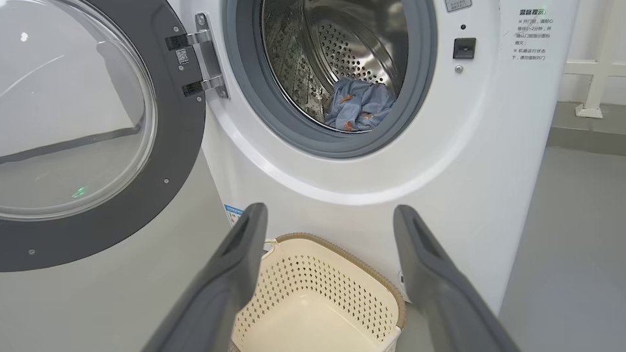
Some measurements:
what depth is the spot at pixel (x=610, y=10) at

79.9 cm

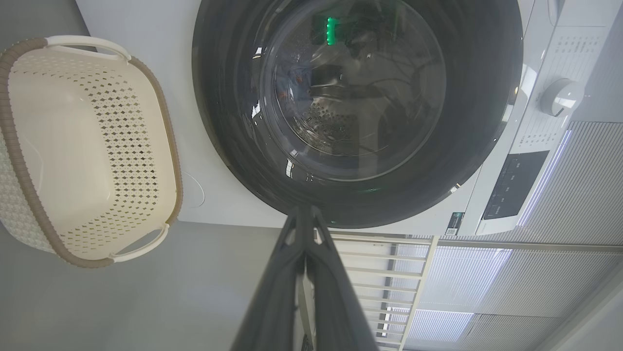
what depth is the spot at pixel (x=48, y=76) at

33.3 cm

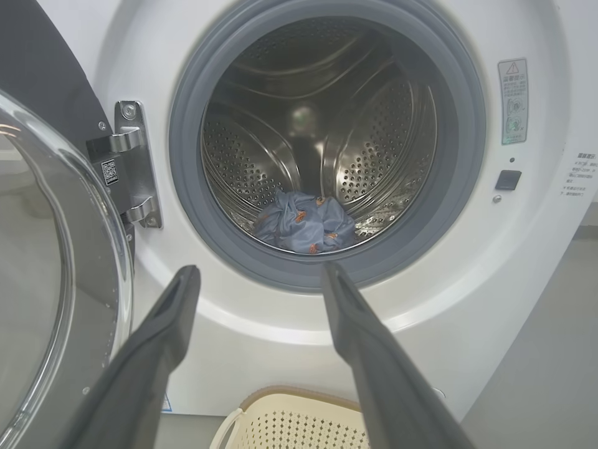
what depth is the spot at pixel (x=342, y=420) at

44.2 cm

